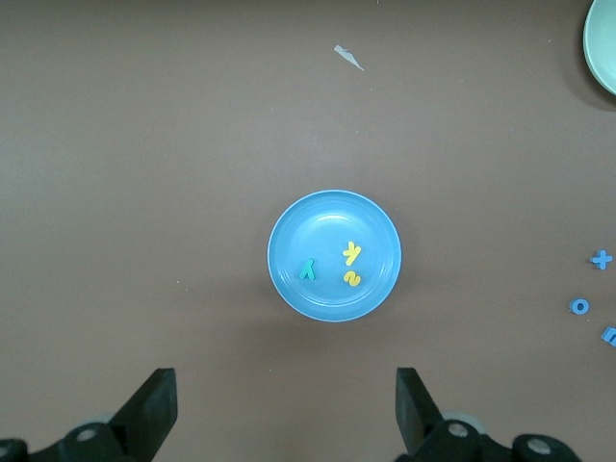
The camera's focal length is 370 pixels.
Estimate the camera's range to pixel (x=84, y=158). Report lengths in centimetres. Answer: It's about 56.7 centimeters away.
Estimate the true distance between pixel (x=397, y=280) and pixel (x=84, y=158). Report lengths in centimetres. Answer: Roughly 51.7 centimeters.
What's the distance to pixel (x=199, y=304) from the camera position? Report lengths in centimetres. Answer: About 58.5 centimeters.
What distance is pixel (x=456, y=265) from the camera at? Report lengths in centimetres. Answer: Around 57.4 centimeters.
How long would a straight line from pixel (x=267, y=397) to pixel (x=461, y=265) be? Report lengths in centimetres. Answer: It comes to 37.1 centimeters.
